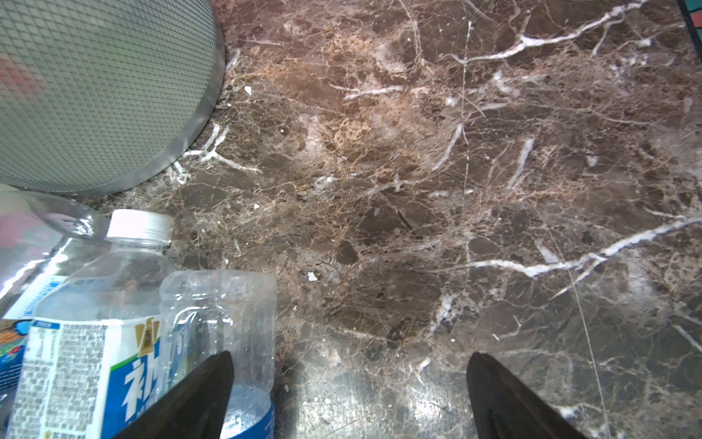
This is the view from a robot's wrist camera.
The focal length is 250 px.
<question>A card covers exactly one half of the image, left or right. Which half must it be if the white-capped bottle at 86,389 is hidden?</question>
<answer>left</answer>
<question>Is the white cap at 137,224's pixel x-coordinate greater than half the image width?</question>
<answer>no</answer>
